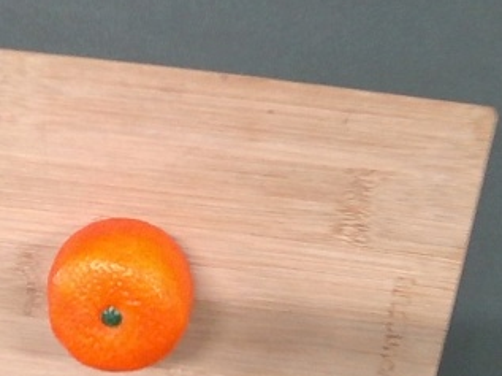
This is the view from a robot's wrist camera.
If your backpack had only a little room left, which would be harder to squeeze in: the board near <317, 205> or the orange near <121, 280>?
The board.
Suppose the right arm holds the board near <317, 205> and the left arm holds the orange near <121, 280>, each across its width. Which arm has its fingers closer together, right arm or left arm?
Left arm.
For the orange near <121, 280> to come late in a sideways sweep across the picture, which side should the sweep start on, right or left?
Right.
